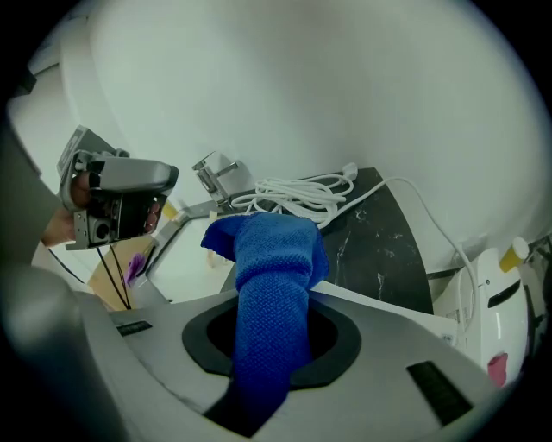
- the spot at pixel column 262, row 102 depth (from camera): 27.3cm
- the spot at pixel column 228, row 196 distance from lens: 52.3cm
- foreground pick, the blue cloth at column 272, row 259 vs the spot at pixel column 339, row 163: The blue cloth at column 272, row 259
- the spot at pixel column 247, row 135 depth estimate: 34.8cm
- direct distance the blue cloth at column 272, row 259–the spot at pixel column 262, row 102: 39.0cm
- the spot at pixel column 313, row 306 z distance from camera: 7.1cm
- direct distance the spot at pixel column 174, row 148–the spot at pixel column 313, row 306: 69.1cm
